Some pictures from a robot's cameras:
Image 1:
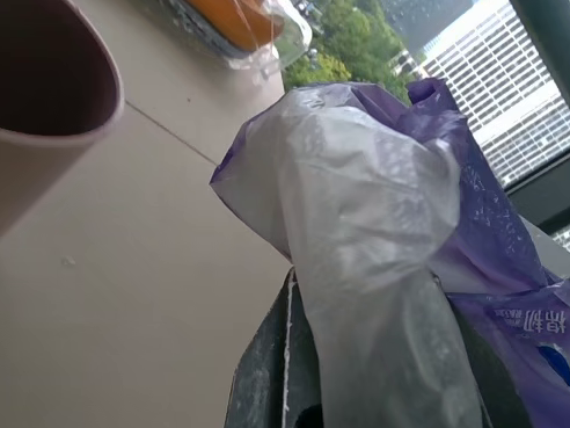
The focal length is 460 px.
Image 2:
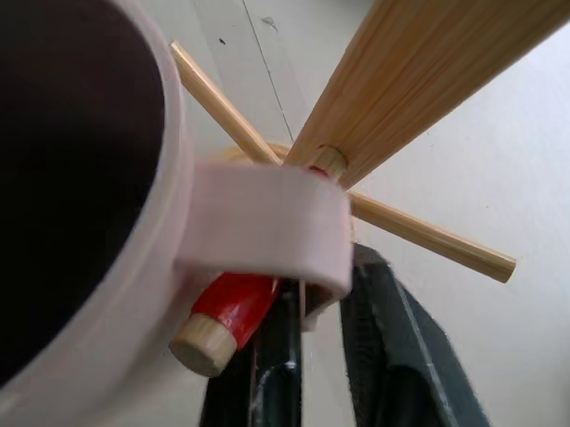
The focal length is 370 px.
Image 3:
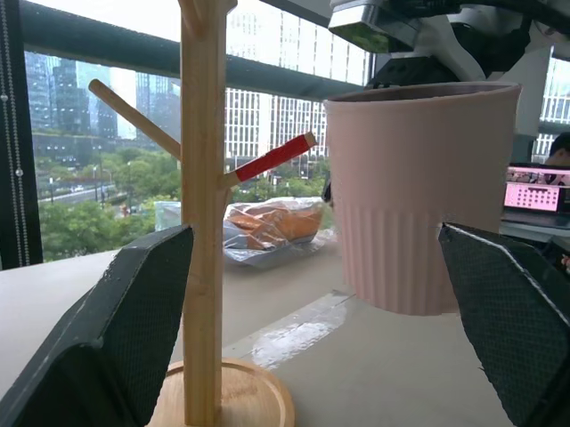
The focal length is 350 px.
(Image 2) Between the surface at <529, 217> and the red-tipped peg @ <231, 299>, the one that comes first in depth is the red-tipped peg @ <231, 299>.
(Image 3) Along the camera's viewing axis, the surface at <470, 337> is 3.4 inches out.
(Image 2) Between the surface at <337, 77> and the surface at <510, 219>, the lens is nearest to the surface at <337, 77>.
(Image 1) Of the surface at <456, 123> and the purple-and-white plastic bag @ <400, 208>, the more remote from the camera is the surface at <456, 123>.
